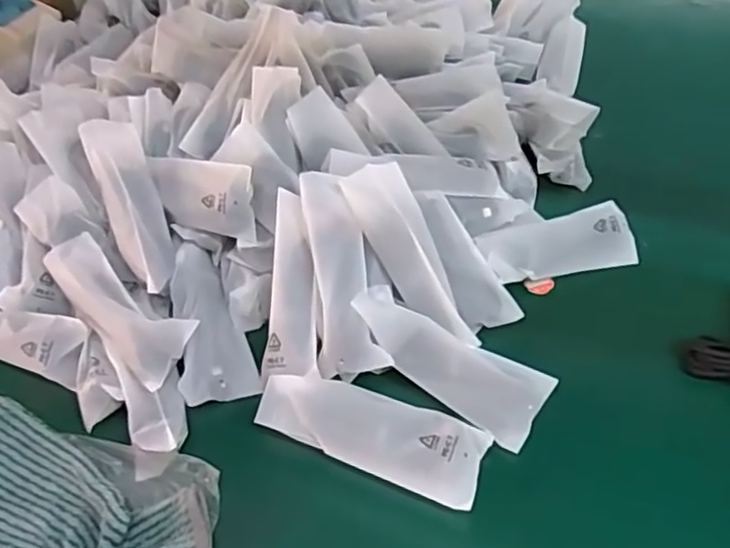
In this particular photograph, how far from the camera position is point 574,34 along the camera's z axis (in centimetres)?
75.8

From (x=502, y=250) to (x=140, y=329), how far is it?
0.950ft

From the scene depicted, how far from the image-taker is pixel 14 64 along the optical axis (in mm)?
731

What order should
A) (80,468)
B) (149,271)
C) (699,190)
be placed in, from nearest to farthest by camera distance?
1. (80,468)
2. (149,271)
3. (699,190)

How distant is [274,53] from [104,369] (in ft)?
1.016

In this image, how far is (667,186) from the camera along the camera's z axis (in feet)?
2.118

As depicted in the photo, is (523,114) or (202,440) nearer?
(202,440)

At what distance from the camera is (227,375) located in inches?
19.16

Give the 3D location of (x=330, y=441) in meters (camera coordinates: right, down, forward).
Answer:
(-0.023, 0.115, 0.450)

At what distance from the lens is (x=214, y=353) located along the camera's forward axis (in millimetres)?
495

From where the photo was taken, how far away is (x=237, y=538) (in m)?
0.424

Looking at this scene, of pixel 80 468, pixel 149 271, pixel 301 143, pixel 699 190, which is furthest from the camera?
pixel 699 190

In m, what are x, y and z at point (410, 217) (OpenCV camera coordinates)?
(0.035, -0.043, 0.497)

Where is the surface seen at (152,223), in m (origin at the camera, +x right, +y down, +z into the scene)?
(-0.174, -0.041, 0.536)

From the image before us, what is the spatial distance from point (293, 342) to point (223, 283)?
9.4 cm

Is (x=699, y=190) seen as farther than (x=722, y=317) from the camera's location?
Yes

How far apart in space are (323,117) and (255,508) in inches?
12.84

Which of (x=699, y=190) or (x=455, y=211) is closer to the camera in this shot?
(x=455, y=211)

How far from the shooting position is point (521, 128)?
2.158ft

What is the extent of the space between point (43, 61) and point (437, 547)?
0.663m

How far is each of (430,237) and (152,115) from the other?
0.277 meters

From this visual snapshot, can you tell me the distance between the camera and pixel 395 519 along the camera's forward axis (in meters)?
0.419

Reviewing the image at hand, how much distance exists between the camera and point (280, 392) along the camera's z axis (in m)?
0.460
